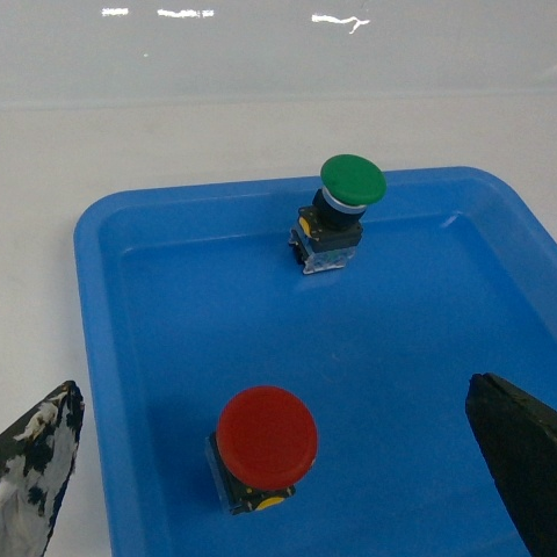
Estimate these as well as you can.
In a re-render with exponential distance fog, which would show stronger contrast, the green button near (353,180) or the red button near (265,438)?
Answer:
the red button
Suppose the robot is aiming for the green button near (353,180) but is positioned above the red button near (265,438) by mistake. To fix this, should it move right or left?
Answer:
right
Making a two-panel strip of the green button near (353,180) and the red button near (265,438) arranged as they are in the photo, which panel goes on the left, the green button near (353,180) or the red button near (265,438)?
Answer:
the red button
With focus locked on the green button near (353,180), does the red button near (265,438) sit in front of the focus or behind the focus?
Answer:
in front of the focus
Sweeping your gaze up the frame from its lower edge, which would you notice first, the green button near (353,180) or the red button near (265,438)?
Answer:
the red button
